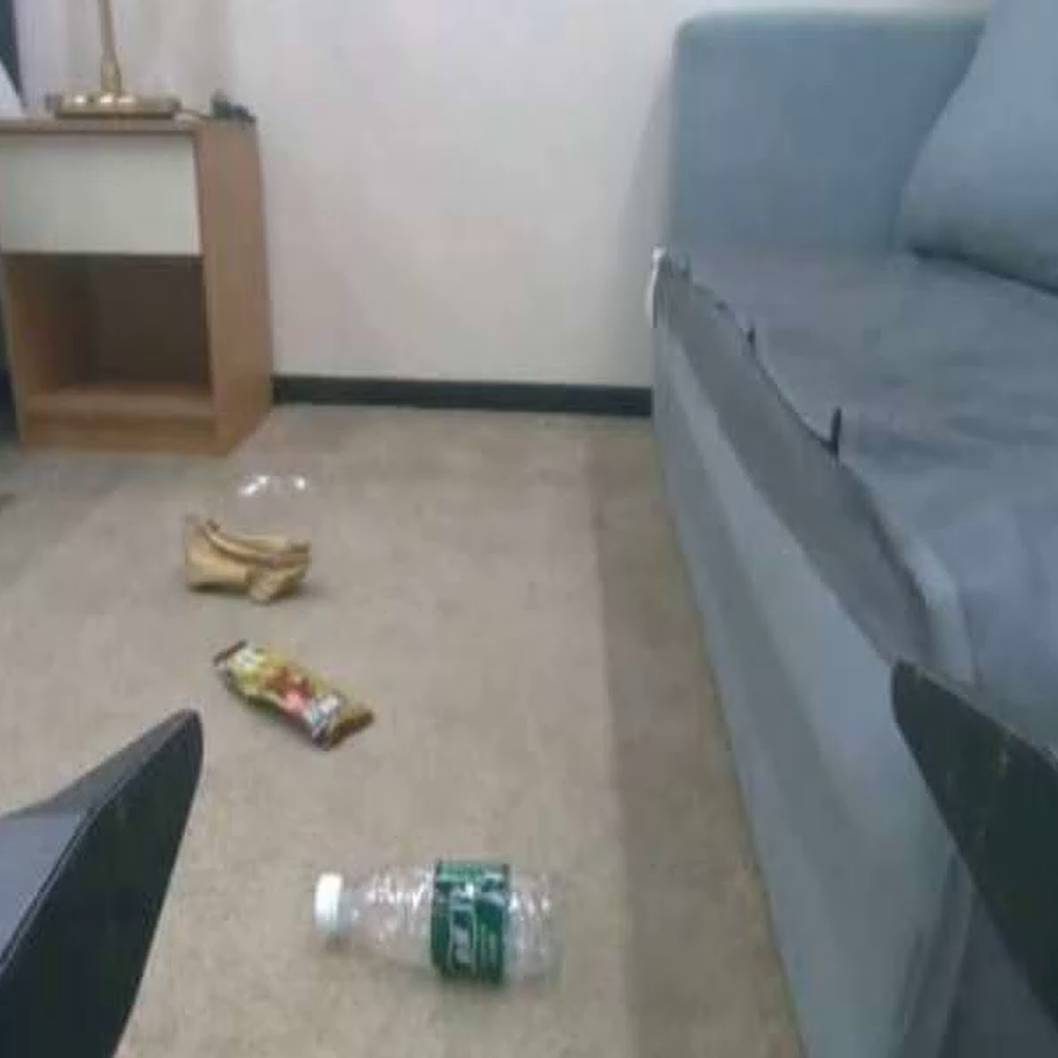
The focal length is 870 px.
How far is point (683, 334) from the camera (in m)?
1.08
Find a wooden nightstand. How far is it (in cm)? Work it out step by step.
Location: (126, 221)
Edges: (0, 293), (265, 276)
Apparent size = √((265 - 0)² + (293 - 276)²) = 266 px
True size ≈ 48.1 cm
Depth = focal length · true size / apparent size = 870 · 48.1 / 266 = 157.3 cm
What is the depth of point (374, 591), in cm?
117.0
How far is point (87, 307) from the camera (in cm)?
180.1
